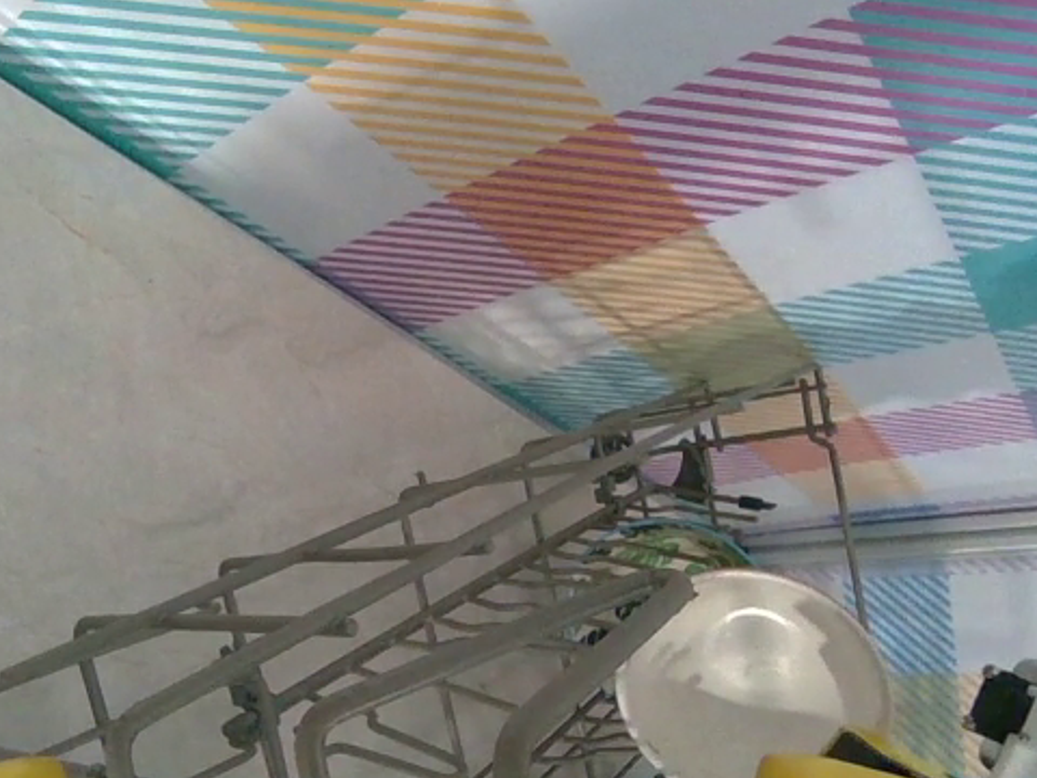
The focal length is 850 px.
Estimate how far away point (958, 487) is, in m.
0.68
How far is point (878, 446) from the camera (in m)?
0.62
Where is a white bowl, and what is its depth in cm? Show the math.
Location: (763, 666)
Opposite edges: (635, 742), (852, 617)
Apparent size = √((852 - 635)² + (742 - 617)²) = 250 px
True size ≈ 11.3 cm
Distance = focal length × true size / apparent size = 850 × 11.3 / 250 = 38.4 cm
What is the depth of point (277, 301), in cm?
41.2
